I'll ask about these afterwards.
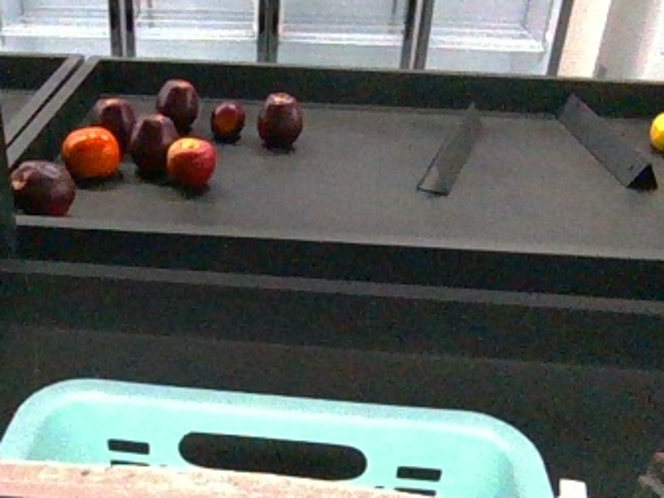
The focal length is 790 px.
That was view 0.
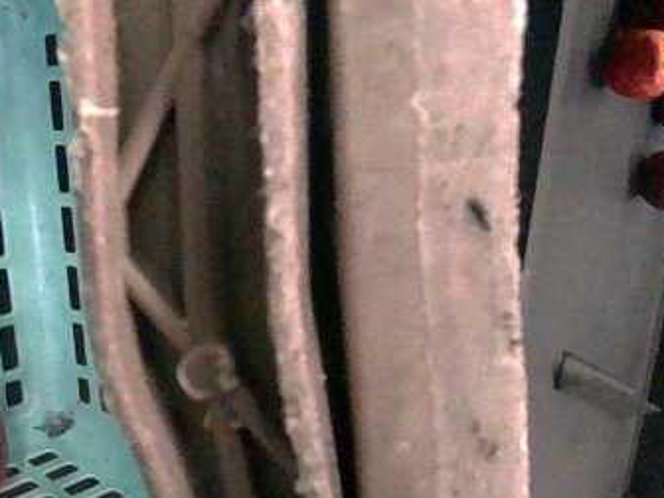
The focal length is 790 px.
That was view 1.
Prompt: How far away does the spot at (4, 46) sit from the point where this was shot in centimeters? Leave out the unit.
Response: 31.3

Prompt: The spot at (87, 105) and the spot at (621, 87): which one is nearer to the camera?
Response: spot at (87, 105)

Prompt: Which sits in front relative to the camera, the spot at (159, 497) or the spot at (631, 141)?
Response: spot at (159, 497)

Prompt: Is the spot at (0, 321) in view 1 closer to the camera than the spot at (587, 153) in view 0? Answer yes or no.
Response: Yes.

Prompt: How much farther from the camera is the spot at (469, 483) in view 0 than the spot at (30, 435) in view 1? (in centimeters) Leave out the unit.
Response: 13.1

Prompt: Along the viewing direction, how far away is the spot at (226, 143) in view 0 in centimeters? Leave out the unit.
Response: 138.2

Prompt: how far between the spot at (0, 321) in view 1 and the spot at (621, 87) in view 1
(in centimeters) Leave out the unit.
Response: 78.9

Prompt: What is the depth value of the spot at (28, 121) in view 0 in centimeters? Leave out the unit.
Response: 121.8

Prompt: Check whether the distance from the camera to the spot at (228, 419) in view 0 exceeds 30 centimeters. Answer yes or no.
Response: Yes.

